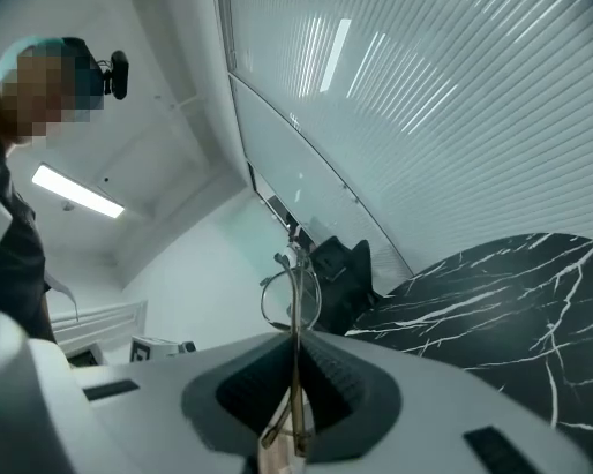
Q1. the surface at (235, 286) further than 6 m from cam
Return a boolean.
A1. false

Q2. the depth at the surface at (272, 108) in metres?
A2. It's roughly 0.93 m from the lens.

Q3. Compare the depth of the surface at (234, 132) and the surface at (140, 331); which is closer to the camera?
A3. The surface at (234, 132) is in front.

